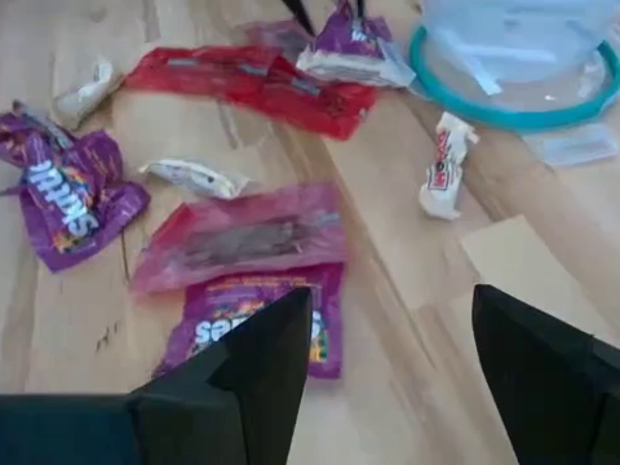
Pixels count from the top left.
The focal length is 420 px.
Operator: fingertips to the magenta packet seen at (80, 204) under 17 in?
Robot: yes
Operator: fingertips to the pale wrapper seen at (439, 191) under 10 in?
Robot: yes
